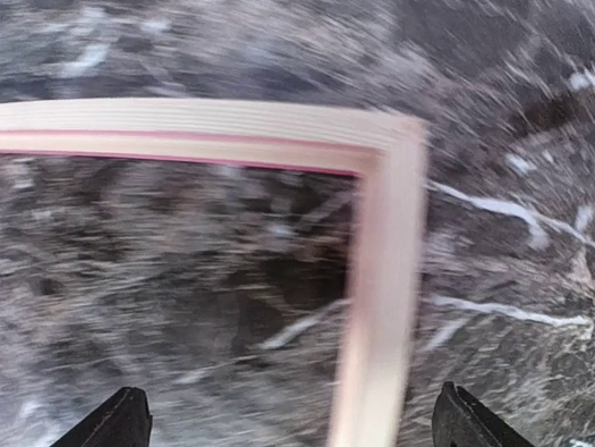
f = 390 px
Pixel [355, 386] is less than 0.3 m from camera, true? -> yep
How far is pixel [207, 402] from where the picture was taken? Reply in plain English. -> Depth: 0.145 m.
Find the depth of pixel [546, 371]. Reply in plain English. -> It's roughly 0.140 m from the lens.
